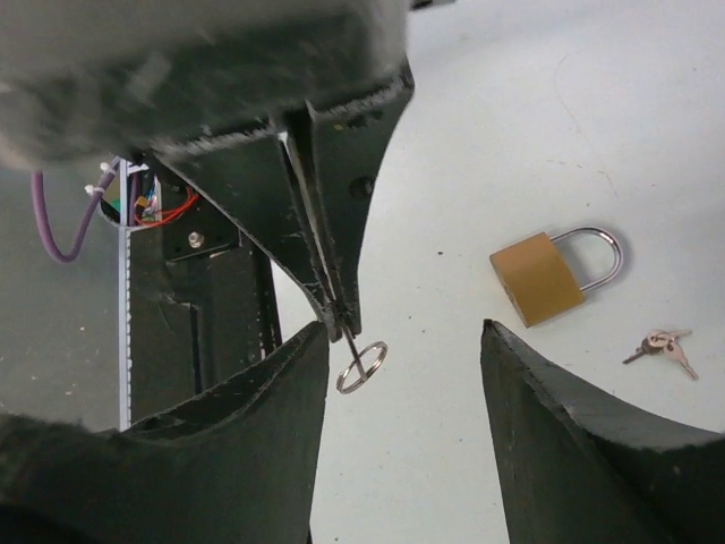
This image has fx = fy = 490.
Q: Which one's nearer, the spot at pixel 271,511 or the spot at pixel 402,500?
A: the spot at pixel 271,511
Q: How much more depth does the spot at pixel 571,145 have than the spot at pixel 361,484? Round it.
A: about 7 centimetres
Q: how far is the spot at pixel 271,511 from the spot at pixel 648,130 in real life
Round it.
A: about 46 centimetres
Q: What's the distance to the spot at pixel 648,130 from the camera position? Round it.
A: about 42 centimetres
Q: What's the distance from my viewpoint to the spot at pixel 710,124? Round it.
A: about 41 centimetres
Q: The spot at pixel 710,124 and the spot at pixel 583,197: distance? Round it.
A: about 14 centimetres
